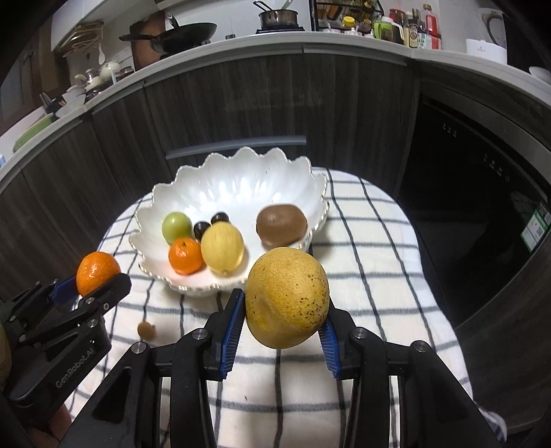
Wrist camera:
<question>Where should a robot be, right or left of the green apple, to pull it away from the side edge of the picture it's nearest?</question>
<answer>Right.</answer>
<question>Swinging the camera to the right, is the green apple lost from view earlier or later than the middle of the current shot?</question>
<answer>Earlier.</answer>
